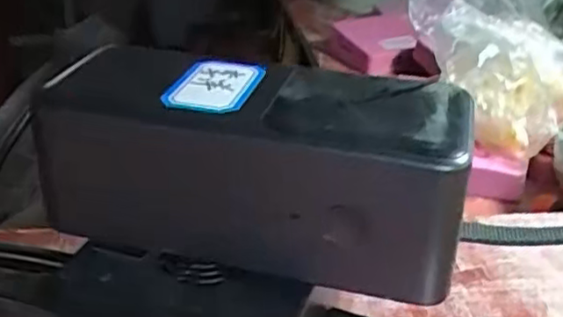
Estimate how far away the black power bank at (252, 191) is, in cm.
20.3
